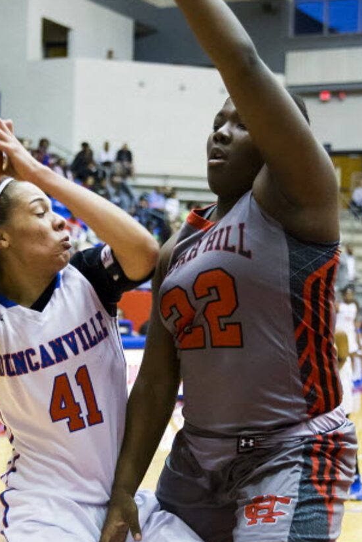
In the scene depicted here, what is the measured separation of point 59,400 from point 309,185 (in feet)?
2.37

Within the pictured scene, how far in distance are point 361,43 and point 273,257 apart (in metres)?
30.0

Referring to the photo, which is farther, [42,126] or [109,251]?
[42,126]

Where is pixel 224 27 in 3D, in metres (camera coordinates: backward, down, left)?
(-2.26, -0.46, -0.08)

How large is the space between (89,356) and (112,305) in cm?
21

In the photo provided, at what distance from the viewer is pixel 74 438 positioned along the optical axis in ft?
8.49

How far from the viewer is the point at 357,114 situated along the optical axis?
31745 millimetres

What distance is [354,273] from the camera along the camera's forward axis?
1004 inches

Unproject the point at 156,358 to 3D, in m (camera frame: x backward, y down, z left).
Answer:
(-2.72, 0.20, 0.06)

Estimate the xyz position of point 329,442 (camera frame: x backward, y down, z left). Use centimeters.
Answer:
(-256, 38, -33)

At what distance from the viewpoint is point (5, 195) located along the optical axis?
2.67 metres

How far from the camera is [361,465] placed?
970 centimetres

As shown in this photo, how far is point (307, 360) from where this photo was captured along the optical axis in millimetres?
2551

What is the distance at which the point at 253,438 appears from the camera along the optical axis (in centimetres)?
255

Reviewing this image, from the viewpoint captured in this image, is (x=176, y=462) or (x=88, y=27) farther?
(x=88, y=27)

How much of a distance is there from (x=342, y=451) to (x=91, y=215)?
78cm

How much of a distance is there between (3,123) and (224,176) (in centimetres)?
51

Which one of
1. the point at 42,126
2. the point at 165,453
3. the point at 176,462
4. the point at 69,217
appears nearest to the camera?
the point at 176,462

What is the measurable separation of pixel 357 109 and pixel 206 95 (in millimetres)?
4814

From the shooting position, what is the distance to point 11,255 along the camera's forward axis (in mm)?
2656

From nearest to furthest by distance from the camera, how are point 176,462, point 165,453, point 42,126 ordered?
point 176,462
point 165,453
point 42,126

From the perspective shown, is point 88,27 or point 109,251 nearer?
point 109,251

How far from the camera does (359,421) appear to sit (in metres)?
13.6
